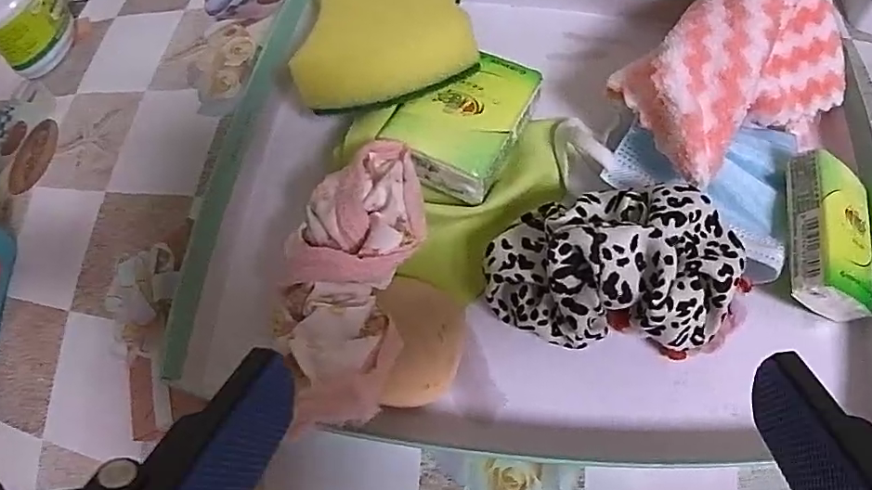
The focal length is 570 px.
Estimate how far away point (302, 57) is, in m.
0.219
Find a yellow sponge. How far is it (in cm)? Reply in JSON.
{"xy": [392, 31], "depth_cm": 22.4}
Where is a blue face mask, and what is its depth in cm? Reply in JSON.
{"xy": [748, 190], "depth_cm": 22.6}
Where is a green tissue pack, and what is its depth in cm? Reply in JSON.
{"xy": [459, 132], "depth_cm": 22.3}
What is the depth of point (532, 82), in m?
0.244
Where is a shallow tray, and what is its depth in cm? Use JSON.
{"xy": [608, 404], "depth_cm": 20.5}
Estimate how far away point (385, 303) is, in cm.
20.6
